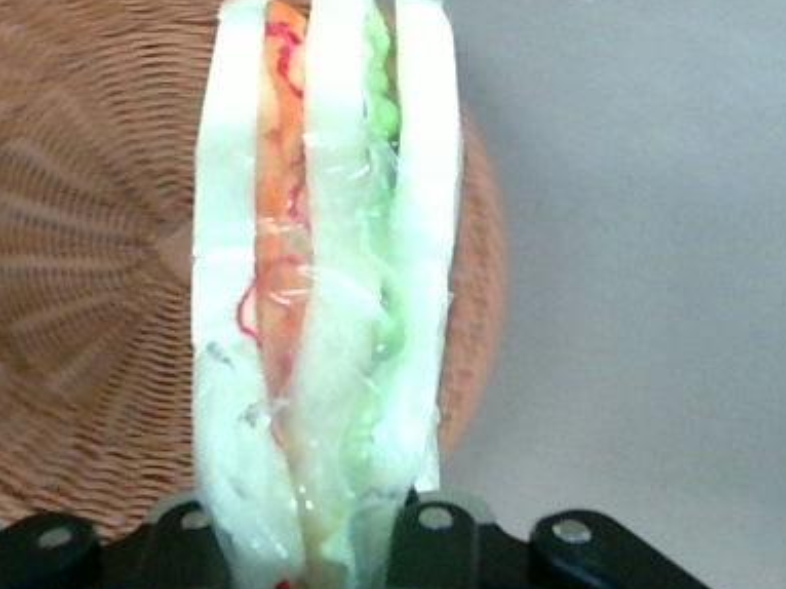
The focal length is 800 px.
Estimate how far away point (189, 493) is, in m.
0.127
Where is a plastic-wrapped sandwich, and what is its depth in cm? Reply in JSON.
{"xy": [331, 115], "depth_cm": 16.1}
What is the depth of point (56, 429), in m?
0.397
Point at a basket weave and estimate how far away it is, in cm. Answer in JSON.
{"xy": [21, 228], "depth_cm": 39.3}
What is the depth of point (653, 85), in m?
0.379
